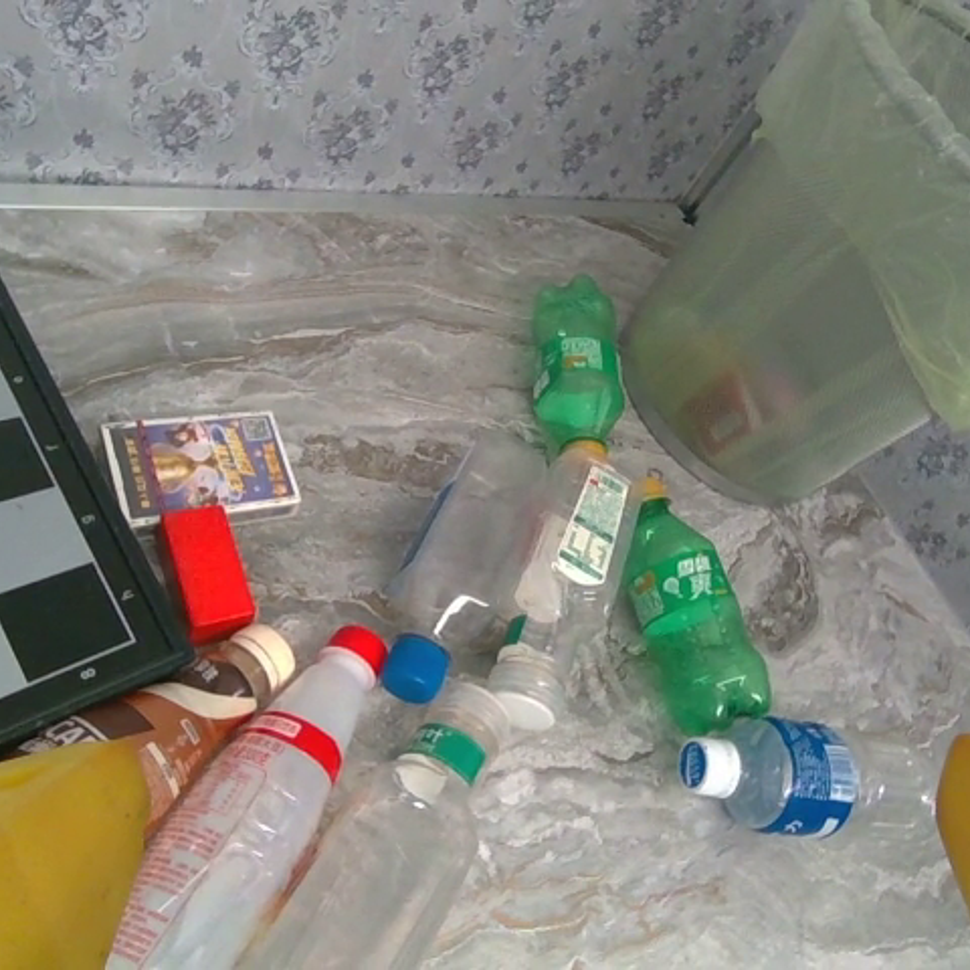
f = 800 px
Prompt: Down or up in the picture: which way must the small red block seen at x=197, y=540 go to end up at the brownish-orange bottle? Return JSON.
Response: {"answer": "down"}

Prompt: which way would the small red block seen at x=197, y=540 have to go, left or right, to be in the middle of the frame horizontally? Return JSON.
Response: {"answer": "right"}

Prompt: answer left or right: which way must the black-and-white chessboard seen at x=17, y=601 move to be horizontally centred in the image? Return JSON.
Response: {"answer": "right"}

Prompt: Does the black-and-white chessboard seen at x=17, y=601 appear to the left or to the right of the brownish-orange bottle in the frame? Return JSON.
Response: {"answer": "left"}

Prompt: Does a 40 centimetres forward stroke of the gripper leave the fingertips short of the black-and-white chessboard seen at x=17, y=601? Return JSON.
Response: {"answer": false}

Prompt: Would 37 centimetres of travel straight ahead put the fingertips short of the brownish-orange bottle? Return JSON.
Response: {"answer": false}

